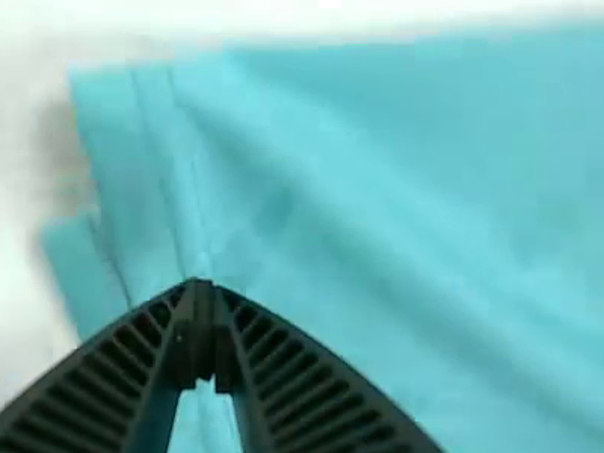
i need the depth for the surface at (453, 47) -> Roughly 15.3 cm.
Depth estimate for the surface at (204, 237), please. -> I'd say 16.4 cm.
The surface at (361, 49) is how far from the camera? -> The camera is 15.1 cm from the surface at (361, 49).
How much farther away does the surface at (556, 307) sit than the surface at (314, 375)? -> It's 7.8 cm deeper.
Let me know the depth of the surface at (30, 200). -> 15.7 cm from the camera.
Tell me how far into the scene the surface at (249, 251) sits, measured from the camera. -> Maybe 16.8 cm.
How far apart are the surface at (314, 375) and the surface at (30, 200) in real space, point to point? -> 9.2 cm or so.
